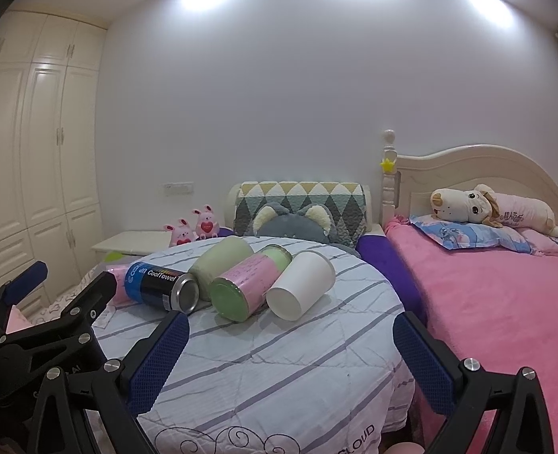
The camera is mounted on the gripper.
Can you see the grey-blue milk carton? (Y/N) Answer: N
Find the pink-and-green can and give the pixel. Answer: [250, 286]
Does this frame include the blue CoolTowel can? (Y/N) Answer: Y
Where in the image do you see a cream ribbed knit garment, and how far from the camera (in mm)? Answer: I don't see any cream ribbed knit garment in this image.
The plush dog is how far from the camera? Tell me briefly. Answer: 885mm or so.
